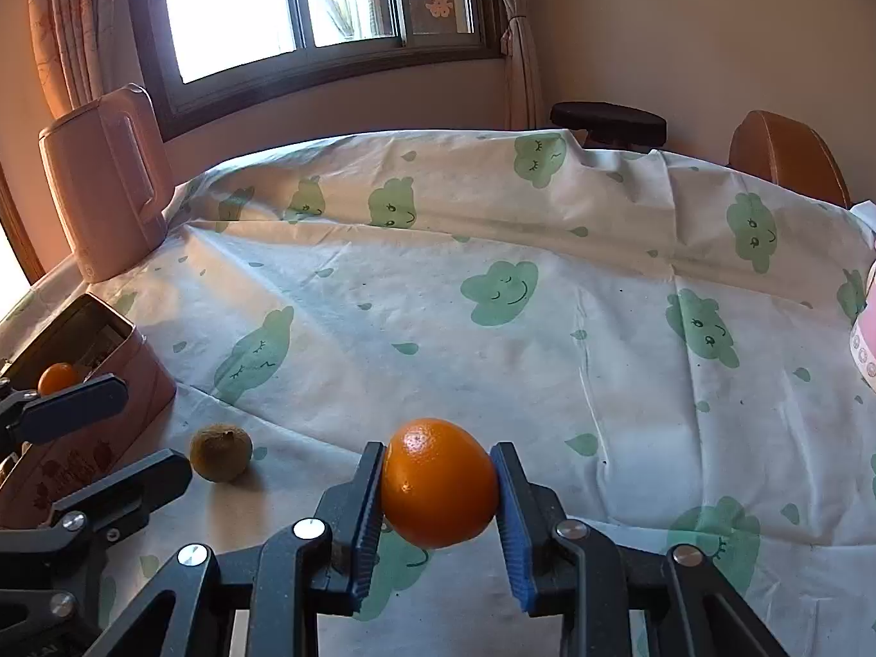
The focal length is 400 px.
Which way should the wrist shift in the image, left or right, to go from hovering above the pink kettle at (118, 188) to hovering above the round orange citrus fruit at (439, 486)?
right

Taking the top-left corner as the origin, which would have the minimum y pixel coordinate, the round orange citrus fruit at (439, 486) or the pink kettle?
the pink kettle

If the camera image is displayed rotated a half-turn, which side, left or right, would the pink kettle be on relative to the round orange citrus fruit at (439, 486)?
right

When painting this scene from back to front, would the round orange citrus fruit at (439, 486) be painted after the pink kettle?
yes

